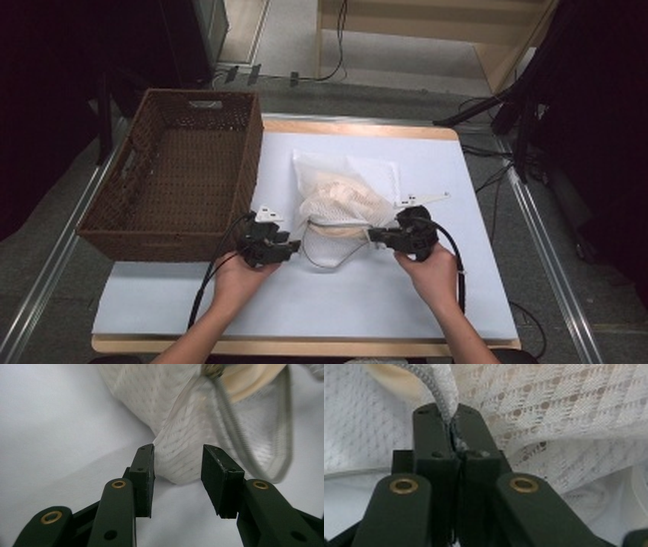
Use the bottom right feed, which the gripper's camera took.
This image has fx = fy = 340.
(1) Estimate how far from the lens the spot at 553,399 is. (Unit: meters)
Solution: Approximately 0.114 m.
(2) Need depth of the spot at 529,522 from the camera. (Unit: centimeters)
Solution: Approximately 6.5 cm.
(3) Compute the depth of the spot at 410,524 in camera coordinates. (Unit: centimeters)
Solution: Approximately 6.1 cm.
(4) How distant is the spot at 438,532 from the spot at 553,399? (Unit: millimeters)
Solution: Approximately 59 mm.
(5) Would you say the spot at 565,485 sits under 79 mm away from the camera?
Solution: No.
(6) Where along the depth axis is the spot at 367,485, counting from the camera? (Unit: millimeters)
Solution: Approximately 171 mm.
